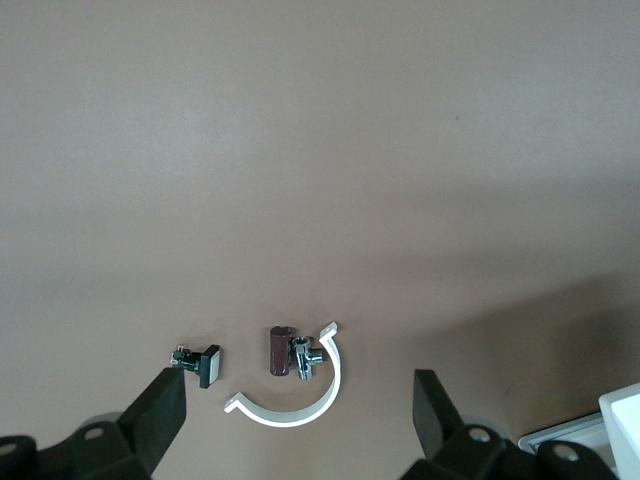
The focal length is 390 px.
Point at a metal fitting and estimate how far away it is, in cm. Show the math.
Pixel: (304, 358)
Edge pixels: (308, 337), (308, 380)
Apparent size = 380 - 337 = 43 px
Real size ≈ 6.1 cm
Distance from the camera = focal length * real size / apparent size = 390 * 6.1 / 43 = 55.3 cm
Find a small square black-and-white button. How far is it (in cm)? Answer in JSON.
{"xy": [204, 365], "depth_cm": 51.8}
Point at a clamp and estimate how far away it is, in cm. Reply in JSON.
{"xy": [297, 418], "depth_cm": 54.8}
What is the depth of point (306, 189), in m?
0.494
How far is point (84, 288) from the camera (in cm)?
52.7
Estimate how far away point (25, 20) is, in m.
0.455
